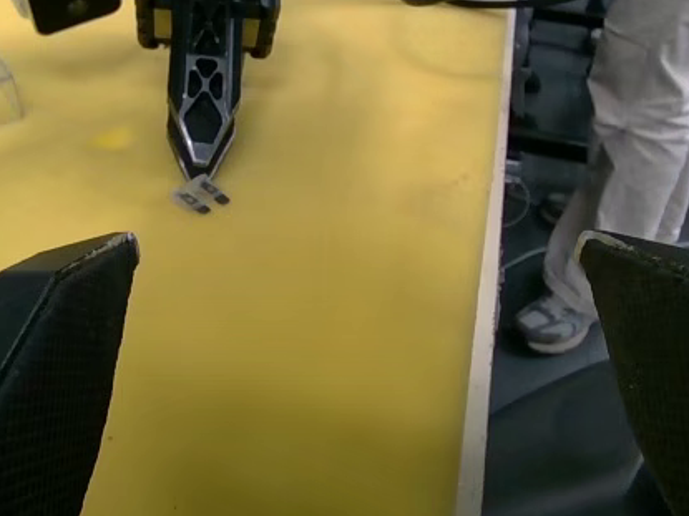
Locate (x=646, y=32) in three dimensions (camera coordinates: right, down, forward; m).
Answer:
(0.428, -0.321, 0.935)

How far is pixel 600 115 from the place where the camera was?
1056 mm

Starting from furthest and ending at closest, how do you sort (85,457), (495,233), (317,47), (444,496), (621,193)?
(621,193), (317,47), (495,233), (444,496), (85,457)

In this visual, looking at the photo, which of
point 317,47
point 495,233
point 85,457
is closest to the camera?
point 85,457

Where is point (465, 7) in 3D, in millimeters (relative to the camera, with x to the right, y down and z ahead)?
(81, -170, 436)

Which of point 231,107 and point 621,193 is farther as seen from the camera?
point 621,193

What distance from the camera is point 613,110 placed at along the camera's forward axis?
1.033m

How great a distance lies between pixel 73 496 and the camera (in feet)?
0.245

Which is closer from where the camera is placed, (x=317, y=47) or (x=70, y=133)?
(x=70, y=133)

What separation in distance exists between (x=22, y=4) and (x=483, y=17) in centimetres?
28.5

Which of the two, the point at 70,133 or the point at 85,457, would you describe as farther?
the point at 70,133

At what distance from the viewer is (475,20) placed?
0.422 metres

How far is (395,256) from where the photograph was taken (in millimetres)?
243

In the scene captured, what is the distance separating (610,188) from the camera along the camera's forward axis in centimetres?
110.8

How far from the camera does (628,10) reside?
945 mm

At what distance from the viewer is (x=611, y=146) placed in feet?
3.493

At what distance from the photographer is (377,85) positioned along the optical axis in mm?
345

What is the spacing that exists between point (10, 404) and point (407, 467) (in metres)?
0.136

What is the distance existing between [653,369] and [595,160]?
1114mm

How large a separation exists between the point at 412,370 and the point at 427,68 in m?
0.213

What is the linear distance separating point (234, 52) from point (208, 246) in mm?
93

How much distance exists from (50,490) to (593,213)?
3.923 feet

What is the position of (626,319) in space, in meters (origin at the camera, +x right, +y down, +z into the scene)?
(0.038, 0.008, 0.094)
